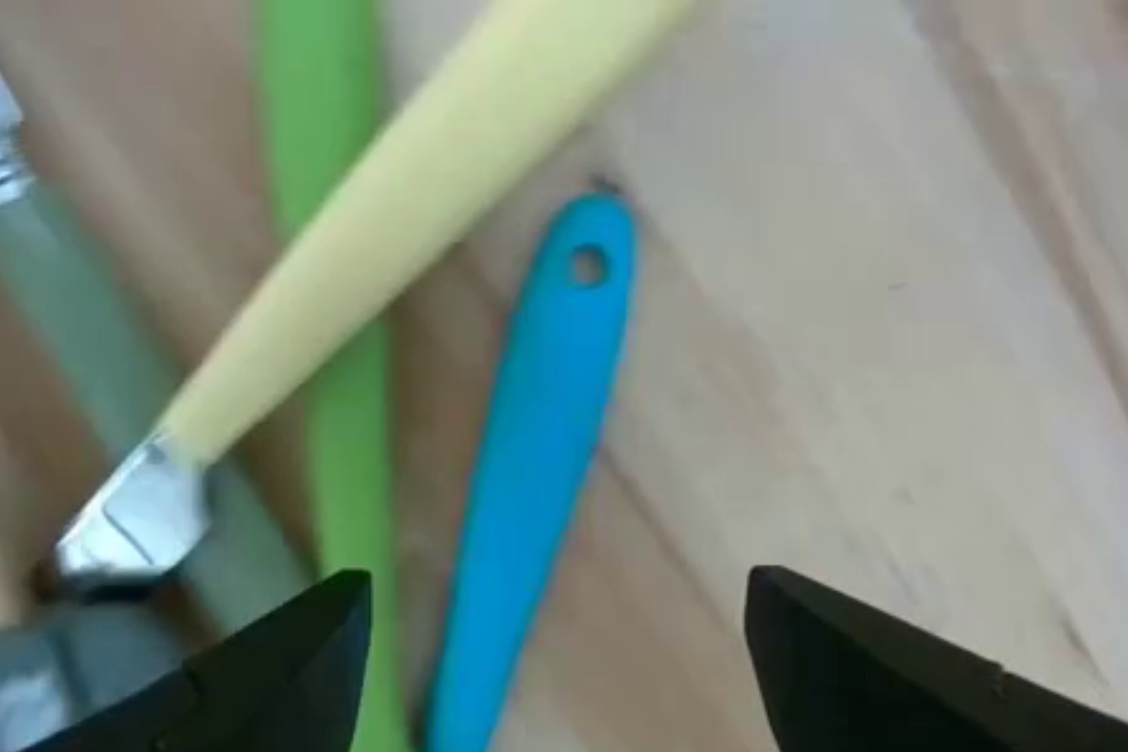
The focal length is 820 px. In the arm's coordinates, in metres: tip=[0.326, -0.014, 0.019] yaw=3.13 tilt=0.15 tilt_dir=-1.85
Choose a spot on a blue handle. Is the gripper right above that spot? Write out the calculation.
Blue handle: pixel (523, 480)
Spot straight below the gripper: (542, 533)
Error right in the picture ≈ -0.003 m
Error up in the picture ≈ 0.009 m
Picture right, in the arm's axes = (cos(yaw), sin(yaw)) = (cos(3.13), sin(3.13)) = (-1.000, 0.012)
Picture up, in the arm's axes = (-sin(yaw), cos(yaw)) = (-0.012, -1.000)
Move = error right * picture right + error up * picture up = -0.003 * (-1.000, 0.012) + 0.009 * (-0.012, -1.000) = (0.003, -0.009) m
Goal = tip + move = (0.326, -0.014) + (0.003, -0.009) = (0.329, -0.023) m
Distance to move = sqrt(0.003^2 + (-0.009)^2) = 0.009 m
Lined up (within 0.02 m)? 0.009 < 0.02, so yes
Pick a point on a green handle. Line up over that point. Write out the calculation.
Green handle: pixel (339, 379)
Spot straight below the gripper: (542, 533)
Error right in the picture ≈ -0.032 m
Error up in the picture ≈ 0.026 m
Picture right, in the arm's axes = (cos(yaw), sin(yaw)) = (cos(3.13), sin(3.13)) = (-1.000, 0.012)
Picture up, in the arm's axes = (-sin(yaw), cos(yaw)) = (-0.012, -1.000)
Move = error right * picture right + error up * picture up = -0.032 * (-1.000, 0.012) + 0.026 * (-0.012, -1.000) = (0.032, -0.026) m
Goal = tip + move = (0.326, -0.014) + (0.032, -0.026) = (0.358, -0.040) m
Distance to move = sqrt(0.032^2 + (-0.026)^2) = 0.041 m
Lined up already (within 0.02 m)? 0.041 >= 0.02, so no
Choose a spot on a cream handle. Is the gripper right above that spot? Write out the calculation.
Cream handle: pixel (410, 205)
Spot straight below the gripper: (542, 533)
Error right in the picture ≈ -0.021 m
Error up in the picture ≈ 0.050 m
Picture right, in the arm's axes = (cos(yaw), sin(yaw)) = (cos(3.13), sin(3.13)) = (-1.000, 0.012)
Picture up, in the arm's axes = (-sin(yaw), cos(yaw)) = (-0.012, -1.000)
Move = error right * picture right + error up * picture up = -0.021 * (-1.000, 0.012) + 0.050 * (-0.012, -1.000) = (0.020, -0.050) m
Goal = tip + move = (0.326, -0.014) + (0.020, -0.050) = (0.346, -0.064) m
Distance to move = sqrt(0.020^2 + (-0.050)^2) = 0.054 m
Lined up (within 0.02 m)? 0.054 >= 0.02, so no
